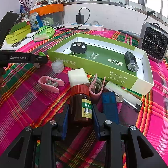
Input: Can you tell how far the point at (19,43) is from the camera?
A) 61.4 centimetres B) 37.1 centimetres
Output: B) 37.1 centimetres
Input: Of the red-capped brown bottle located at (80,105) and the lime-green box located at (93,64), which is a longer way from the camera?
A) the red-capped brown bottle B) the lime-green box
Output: B) the lime-green box
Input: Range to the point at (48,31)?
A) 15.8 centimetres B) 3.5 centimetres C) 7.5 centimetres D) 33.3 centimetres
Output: D) 33.3 centimetres
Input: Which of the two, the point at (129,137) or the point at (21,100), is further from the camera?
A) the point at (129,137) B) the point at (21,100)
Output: B) the point at (21,100)
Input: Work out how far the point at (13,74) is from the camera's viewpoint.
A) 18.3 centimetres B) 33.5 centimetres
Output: A) 18.3 centimetres
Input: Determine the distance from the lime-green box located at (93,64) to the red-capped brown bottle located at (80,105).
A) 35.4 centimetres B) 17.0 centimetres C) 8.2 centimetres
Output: C) 8.2 centimetres
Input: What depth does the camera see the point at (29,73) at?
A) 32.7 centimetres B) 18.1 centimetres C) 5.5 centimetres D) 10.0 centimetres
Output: B) 18.1 centimetres
